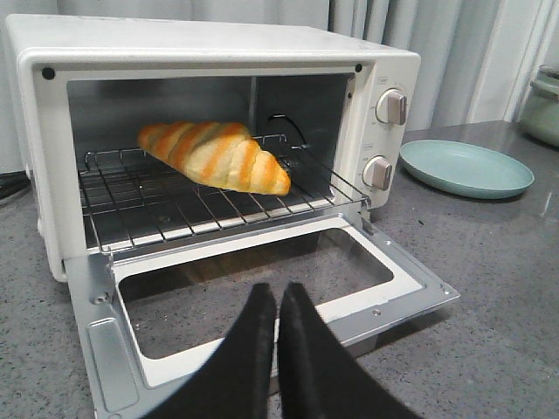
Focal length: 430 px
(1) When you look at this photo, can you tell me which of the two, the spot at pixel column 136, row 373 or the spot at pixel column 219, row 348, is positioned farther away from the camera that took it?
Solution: The spot at pixel column 136, row 373.
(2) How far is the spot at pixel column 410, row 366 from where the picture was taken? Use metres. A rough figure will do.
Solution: 0.34 metres.
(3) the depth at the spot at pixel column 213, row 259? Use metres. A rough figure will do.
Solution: 0.44 metres.
